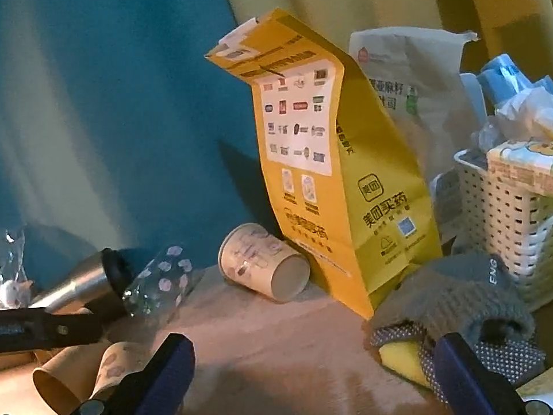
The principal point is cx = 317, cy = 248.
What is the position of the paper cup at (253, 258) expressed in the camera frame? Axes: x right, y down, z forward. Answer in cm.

-6.1, 1.9, 35.7

